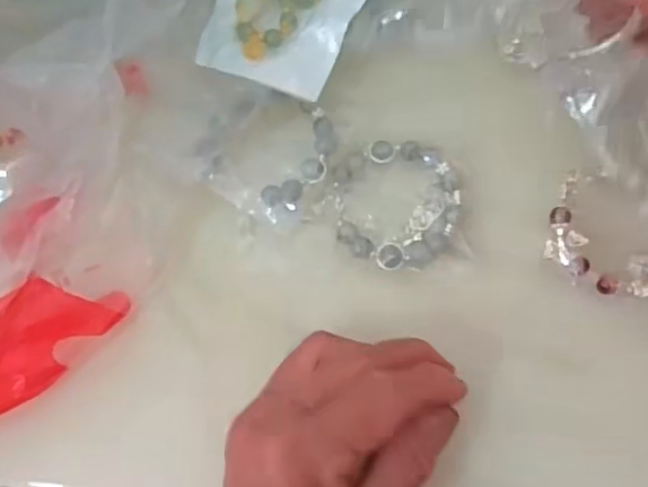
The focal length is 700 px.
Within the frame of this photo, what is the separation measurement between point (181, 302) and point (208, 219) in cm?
3.9

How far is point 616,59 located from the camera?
0.295 meters

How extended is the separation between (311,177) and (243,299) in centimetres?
6.3

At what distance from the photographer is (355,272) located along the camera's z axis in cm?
31.0

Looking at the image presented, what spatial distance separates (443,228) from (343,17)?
0.105 metres

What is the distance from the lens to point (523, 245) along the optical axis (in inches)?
12.15

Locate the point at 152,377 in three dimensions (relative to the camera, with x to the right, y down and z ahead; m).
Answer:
(-0.076, 0.060, 0.310)

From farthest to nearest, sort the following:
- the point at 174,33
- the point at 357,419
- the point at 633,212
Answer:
the point at 174,33
the point at 633,212
the point at 357,419

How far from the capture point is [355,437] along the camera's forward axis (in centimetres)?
23.2

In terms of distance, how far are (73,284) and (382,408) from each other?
16.0 cm

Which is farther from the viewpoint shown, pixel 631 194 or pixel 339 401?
pixel 631 194

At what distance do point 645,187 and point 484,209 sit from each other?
0.069m

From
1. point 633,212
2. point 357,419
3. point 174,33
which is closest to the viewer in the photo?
point 357,419

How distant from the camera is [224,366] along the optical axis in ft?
1.025

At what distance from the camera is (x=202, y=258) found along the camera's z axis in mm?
315

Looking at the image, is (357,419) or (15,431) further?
(15,431)

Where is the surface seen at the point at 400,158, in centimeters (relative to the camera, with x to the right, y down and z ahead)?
(3.5, -3.9, 32.2)

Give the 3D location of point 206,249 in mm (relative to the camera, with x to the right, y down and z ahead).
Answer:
(-53, 3, 316)

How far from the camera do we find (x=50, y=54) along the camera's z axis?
0.931 feet

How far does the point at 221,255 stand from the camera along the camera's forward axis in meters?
0.316

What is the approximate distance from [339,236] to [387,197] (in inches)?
1.14

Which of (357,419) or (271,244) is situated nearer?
(357,419)

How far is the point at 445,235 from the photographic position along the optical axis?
30.7cm
